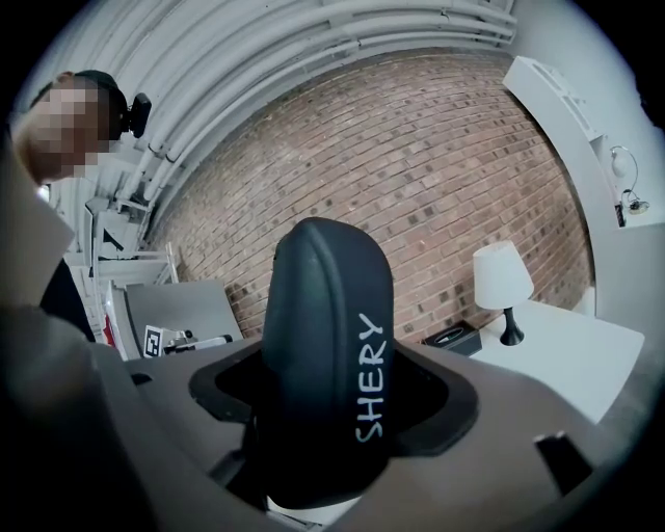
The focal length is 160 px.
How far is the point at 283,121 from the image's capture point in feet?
2.52

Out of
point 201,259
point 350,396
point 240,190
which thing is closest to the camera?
point 350,396

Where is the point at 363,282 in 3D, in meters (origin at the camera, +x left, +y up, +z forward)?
(-0.016, -0.010, 0.080)

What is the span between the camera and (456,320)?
568 mm

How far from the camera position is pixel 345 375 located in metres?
0.06

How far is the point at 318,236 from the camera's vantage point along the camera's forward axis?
0.271 ft

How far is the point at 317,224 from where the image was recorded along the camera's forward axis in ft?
0.29

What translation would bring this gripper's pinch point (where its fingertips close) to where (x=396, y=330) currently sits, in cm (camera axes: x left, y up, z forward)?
(-29.3, -24.6, 52.7)

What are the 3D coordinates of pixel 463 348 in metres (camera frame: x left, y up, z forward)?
(-0.495, -0.320, 0.440)

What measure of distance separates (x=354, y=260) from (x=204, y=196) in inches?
54.30

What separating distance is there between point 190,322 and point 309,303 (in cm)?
78.0

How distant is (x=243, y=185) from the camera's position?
827 millimetres

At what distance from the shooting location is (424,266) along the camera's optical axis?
60.7 cm

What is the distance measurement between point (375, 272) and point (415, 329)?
0.69 meters

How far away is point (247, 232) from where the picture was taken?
0.81 meters

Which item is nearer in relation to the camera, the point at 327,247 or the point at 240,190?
the point at 327,247

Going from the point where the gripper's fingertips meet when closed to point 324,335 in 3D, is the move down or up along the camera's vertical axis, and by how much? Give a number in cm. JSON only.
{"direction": "up", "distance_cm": 2.1}

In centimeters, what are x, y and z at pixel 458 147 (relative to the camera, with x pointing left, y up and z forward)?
(-63.4, 58.4, 54.3)

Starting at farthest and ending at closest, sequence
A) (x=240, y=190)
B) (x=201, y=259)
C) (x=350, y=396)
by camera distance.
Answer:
(x=201, y=259), (x=240, y=190), (x=350, y=396)

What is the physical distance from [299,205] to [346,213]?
23.9 centimetres

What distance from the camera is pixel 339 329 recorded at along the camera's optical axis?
0.07 metres

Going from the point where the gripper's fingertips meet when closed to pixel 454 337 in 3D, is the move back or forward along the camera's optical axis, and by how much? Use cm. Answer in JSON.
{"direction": "forward", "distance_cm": 37.8}

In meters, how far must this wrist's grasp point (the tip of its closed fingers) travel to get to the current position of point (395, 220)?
0.64

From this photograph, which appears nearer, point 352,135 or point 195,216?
point 352,135

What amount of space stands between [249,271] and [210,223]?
50.1 centimetres

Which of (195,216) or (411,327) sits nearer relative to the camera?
(411,327)
